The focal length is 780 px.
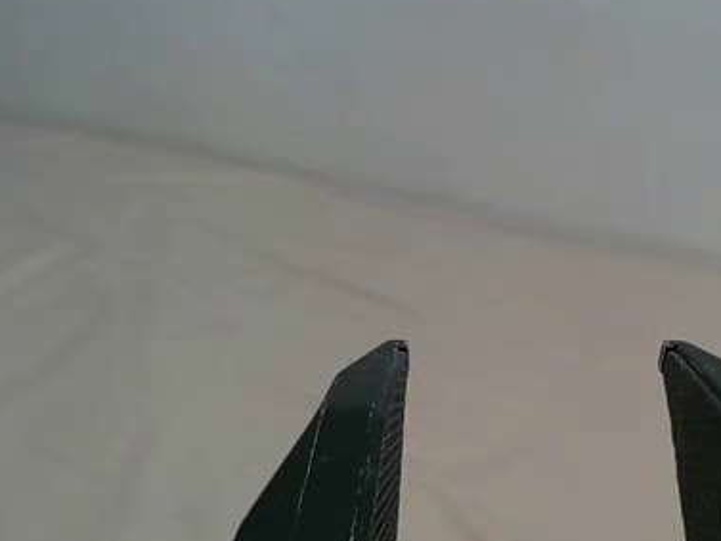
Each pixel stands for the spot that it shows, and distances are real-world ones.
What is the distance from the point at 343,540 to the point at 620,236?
807 mm

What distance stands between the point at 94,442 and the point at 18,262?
0.301 meters

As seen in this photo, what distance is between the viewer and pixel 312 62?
0.873m

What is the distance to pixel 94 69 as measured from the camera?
0.981m

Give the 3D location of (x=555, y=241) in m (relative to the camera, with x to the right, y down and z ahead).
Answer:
(0.212, -0.031, 0.823)

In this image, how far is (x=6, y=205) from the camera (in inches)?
34.90

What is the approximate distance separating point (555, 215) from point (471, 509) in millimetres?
419

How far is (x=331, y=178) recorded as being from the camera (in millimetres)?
927

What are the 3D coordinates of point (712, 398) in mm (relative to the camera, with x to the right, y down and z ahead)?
(41, 15, 87)

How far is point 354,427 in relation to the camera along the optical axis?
8.4 centimetres

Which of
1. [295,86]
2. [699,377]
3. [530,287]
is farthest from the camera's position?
[295,86]

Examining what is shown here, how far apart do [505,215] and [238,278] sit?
0.302 m

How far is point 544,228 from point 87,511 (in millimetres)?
536

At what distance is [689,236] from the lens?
79.9cm

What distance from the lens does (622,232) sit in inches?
32.39

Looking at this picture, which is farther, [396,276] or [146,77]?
[146,77]

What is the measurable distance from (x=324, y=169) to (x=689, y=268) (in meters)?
0.428

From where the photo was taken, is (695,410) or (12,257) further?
(12,257)

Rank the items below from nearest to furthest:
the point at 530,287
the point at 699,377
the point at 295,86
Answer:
1. the point at 699,377
2. the point at 530,287
3. the point at 295,86

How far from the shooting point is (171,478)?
21.49 inches

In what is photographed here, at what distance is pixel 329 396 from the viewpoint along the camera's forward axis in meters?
0.091

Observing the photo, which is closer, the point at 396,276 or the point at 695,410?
the point at 695,410

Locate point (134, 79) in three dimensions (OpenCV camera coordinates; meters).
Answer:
(-0.264, -0.228, 0.965)
